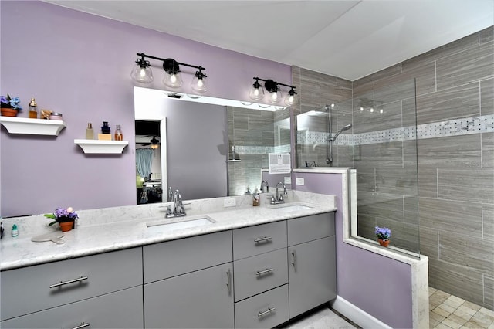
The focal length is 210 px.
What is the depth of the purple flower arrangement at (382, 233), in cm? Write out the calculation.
Edge pixels: (374, 232), (391, 232)
Actual size ≈ 13.5 cm
Size in pixels = 391 - 374 = 17 px
Distance = focal length × actual size / size in pixels = 210 × 13.5 / 17 = 166.8 cm
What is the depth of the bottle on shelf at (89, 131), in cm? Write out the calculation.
Edge pixels: (89, 122), (89, 139)
Actual size ≈ 12.8 cm
Size in pixels = 139 - 122 = 17 px
Distance = focal length × actual size / size in pixels = 210 × 12.8 / 17 = 158.1 cm
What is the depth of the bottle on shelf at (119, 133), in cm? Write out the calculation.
Edge pixels: (118, 124), (118, 140)
Actual size ≈ 12.8 cm
Size in pixels = 140 - 124 = 16 px
Distance = focal length × actual size / size in pixels = 210 × 12.8 / 16 = 168.0 cm
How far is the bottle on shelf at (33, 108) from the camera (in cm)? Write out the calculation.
Edge pixels: (32, 97), (32, 118)
Actual size ≈ 14.0 cm
Size in pixels = 118 - 97 = 21 px
Distance = focal length × actual size / size in pixels = 210 × 14.0 / 21 = 140.0 cm
